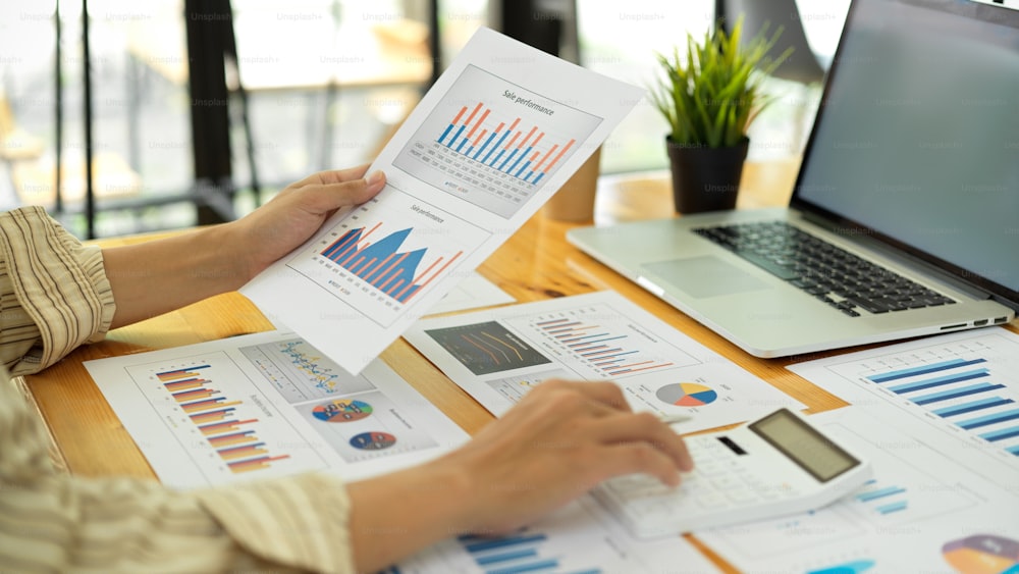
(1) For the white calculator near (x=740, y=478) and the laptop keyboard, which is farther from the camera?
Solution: The laptop keyboard
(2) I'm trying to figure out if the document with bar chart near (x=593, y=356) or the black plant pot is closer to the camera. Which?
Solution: The document with bar chart
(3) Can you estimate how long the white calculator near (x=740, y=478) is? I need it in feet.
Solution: Roughly 0.6ft
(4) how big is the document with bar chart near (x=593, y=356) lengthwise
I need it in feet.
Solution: Roughly 1.1ft
